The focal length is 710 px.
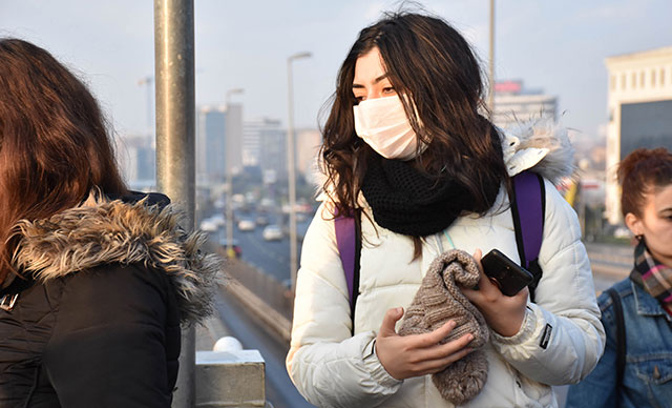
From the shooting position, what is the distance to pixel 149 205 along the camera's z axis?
1.61 meters

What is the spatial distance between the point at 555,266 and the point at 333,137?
0.78 m

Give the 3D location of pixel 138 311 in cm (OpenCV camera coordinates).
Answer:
(-38, 21, 138)

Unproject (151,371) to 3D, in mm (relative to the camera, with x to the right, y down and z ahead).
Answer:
(-354, 322, 1362)

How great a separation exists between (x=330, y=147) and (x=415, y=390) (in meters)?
0.77

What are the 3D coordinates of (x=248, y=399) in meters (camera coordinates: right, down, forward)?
(-0.35, 0.78, 2.85)

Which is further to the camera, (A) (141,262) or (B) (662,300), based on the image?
(B) (662,300)

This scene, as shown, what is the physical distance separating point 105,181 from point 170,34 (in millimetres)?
1031

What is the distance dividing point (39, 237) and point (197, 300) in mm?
369

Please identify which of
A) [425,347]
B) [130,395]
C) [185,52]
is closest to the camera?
[130,395]

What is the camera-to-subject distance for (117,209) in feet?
4.95

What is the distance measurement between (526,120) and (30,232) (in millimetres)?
1506

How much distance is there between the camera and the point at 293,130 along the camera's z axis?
29938 mm

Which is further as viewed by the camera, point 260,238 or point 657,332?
point 260,238

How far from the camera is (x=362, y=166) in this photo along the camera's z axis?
6.84 feet

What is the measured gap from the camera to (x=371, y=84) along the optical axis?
6.89 feet

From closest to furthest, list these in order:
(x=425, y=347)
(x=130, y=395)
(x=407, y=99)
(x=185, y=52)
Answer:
(x=130, y=395) < (x=425, y=347) < (x=407, y=99) < (x=185, y=52)

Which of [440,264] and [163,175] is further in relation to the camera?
[163,175]

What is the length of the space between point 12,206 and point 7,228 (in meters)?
0.05

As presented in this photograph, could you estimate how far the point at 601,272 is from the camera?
3747cm

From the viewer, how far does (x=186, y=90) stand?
98.4 inches

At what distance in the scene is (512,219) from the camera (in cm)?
201

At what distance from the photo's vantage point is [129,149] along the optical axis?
84.9 inches
